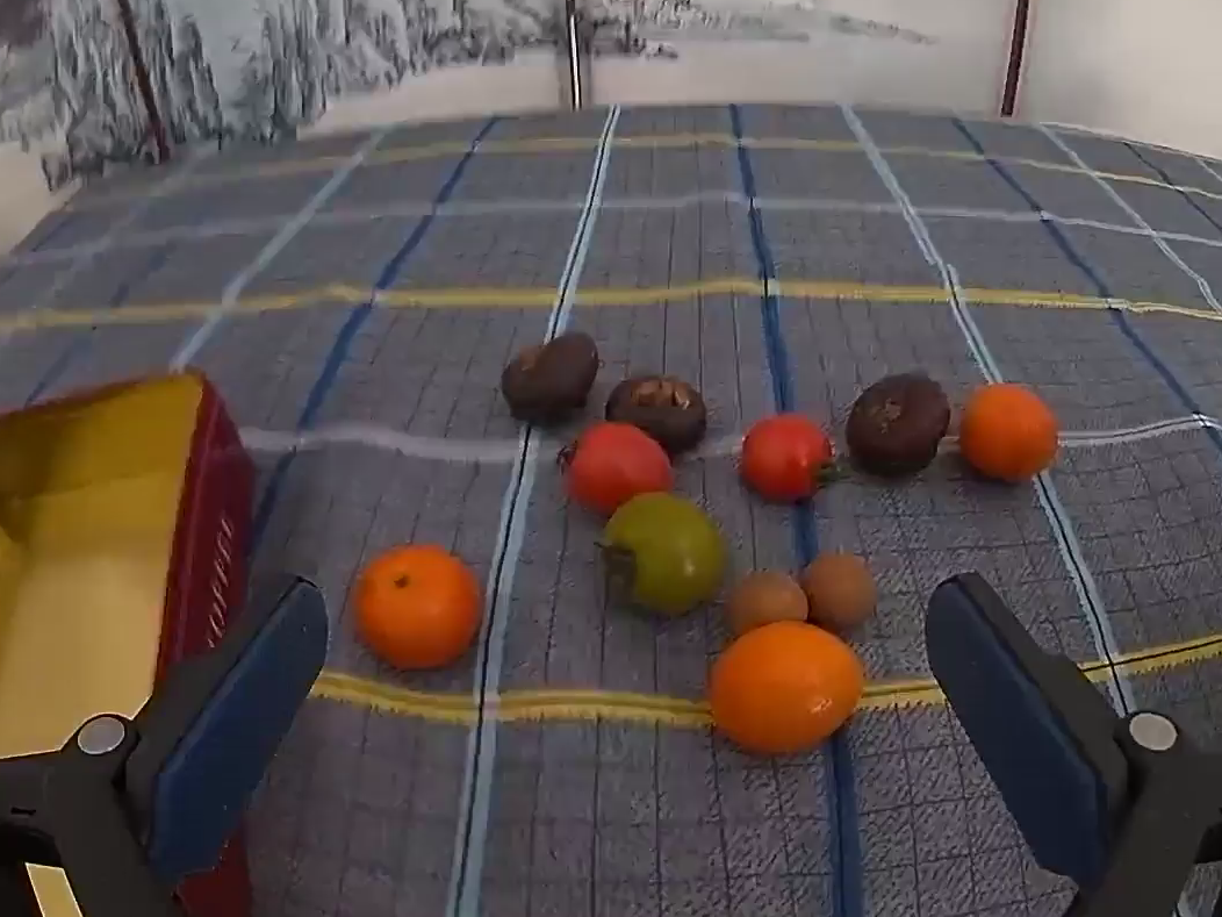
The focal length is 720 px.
To push the large orange located at [1008, 429] aside, should the gripper travel along the left or right part of the frame? right
Trimming the picture from its right side, which would disappear sooner: the large orange located at [1008, 429] or the green fruit located at [666, 556]? the large orange
